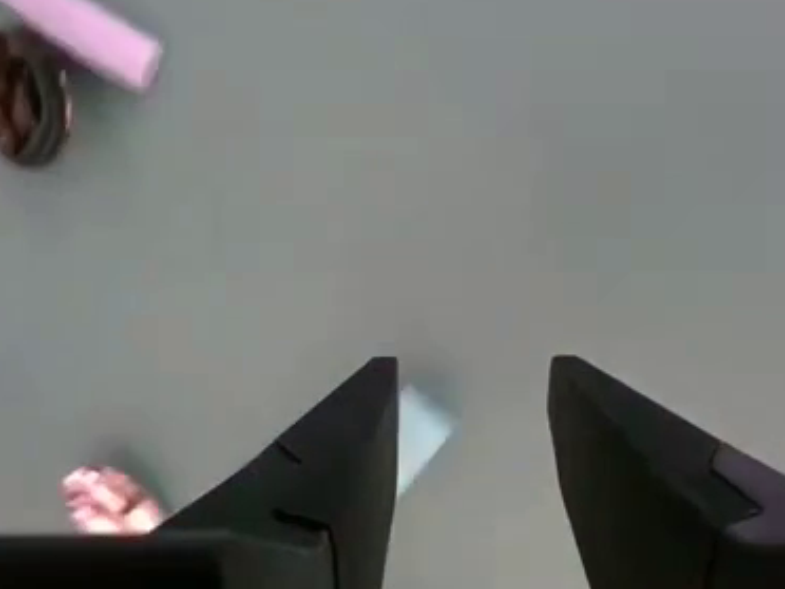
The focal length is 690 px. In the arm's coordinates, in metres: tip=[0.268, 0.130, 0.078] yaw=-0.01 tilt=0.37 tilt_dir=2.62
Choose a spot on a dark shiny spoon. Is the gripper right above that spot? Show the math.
Dark shiny spoon: at (13, 62)
Going straight down, the gripper lands at: (560, 303)
Gap right in the picture ≈ -0.153 m
Gap up in the picture ≈ 0.063 m
Picture right, in the arm's axes = (cos(yaw), sin(yaw)) = (cos(-0.01), sin(-0.01)) = (1.000, -0.010)
Picture up, in the arm's axes = (-sin(yaw), cos(yaw)) = (0.010, 1.000)
Move = gap right · picture right + gap up · picture up = -0.153 · (1.000, -0.010) + 0.063 · (0.010, 1.000) = (-0.152, 0.065) m
Target = tip + move = (0.268, 0.130) + (-0.152, 0.065) = (0.116, 0.195) m
Length of the move = √((-0.152)² + 0.065²) = 0.165 m
Lined up (within 0.02 m)? 0.165 ≥ 0.02, so no
